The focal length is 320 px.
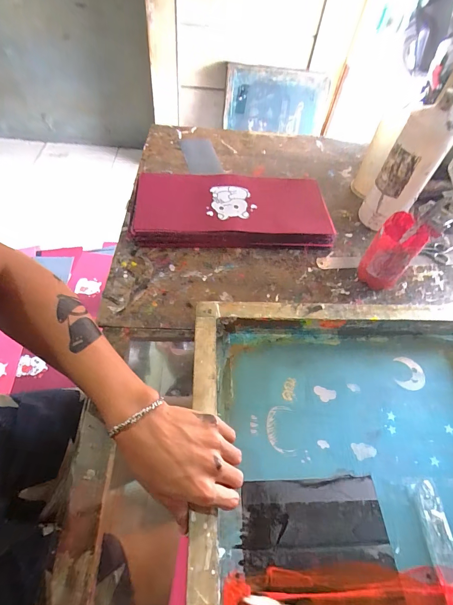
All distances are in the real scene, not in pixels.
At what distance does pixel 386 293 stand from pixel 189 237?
13.70 inches

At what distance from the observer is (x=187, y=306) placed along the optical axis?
0.498 m

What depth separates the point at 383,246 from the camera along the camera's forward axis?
46.9cm

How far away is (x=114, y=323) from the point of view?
46.9cm

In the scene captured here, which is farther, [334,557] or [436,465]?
[436,465]

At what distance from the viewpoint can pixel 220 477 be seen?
0.946ft

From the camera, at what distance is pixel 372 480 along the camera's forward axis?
1.231 ft

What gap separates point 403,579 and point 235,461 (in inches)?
8.28

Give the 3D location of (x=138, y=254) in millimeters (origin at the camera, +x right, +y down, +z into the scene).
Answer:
(-152, -82, 549)

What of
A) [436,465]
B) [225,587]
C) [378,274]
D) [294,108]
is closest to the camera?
[225,587]

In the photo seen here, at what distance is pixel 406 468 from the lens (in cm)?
38.4

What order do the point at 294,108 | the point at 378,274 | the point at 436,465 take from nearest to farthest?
the point at 436,465
the point at 378,274
the point at 294,108

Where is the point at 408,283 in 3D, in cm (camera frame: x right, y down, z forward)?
(31.9, -3.4, 55.9)

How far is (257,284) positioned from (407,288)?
0.263 m

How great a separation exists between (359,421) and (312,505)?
0.399ft

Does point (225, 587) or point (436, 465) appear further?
point (436, 465)

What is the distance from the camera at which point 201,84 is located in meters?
1.255

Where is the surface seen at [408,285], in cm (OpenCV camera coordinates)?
(31.7, -3.0, 55.7)

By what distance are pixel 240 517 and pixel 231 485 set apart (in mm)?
65

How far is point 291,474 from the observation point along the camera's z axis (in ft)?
1.218

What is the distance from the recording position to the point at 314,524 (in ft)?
1.131

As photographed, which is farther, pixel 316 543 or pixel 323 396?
pixel 323 396

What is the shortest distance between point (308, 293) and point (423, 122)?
0.304 meters
